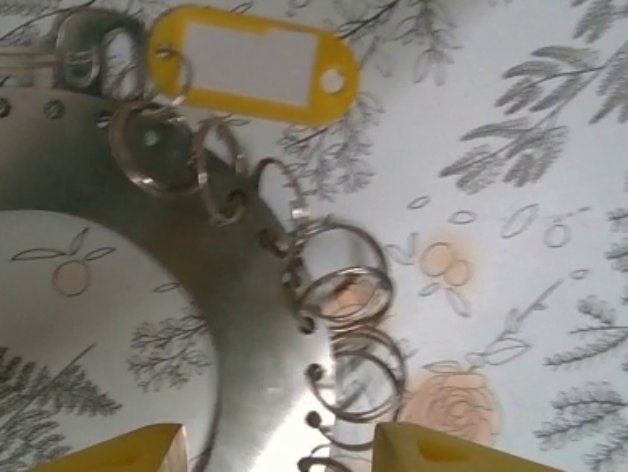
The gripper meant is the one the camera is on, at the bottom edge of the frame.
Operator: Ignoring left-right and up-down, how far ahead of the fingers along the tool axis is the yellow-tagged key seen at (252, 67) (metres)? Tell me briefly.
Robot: About 0.08 meters.
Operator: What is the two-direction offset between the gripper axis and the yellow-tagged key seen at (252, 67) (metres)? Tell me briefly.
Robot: Shift it 0.01 meters left and 0.04 meters up.
